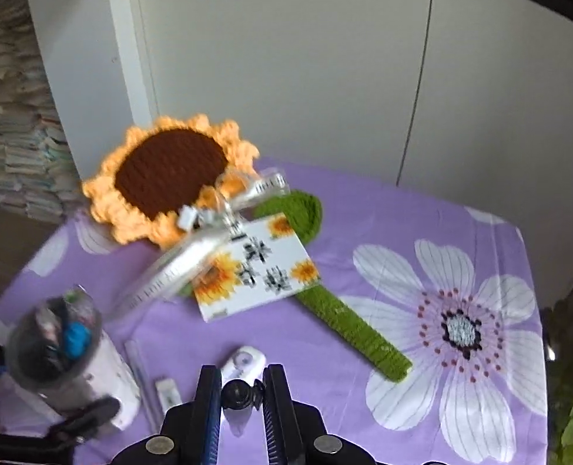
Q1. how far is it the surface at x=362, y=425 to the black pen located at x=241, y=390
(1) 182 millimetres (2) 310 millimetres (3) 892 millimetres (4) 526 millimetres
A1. 1

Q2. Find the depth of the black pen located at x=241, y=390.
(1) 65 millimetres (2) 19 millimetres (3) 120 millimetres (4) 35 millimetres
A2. 3

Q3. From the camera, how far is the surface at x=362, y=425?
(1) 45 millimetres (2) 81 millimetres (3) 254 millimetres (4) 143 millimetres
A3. 3

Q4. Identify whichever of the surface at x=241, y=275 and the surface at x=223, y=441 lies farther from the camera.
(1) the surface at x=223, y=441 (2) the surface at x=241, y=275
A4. 2

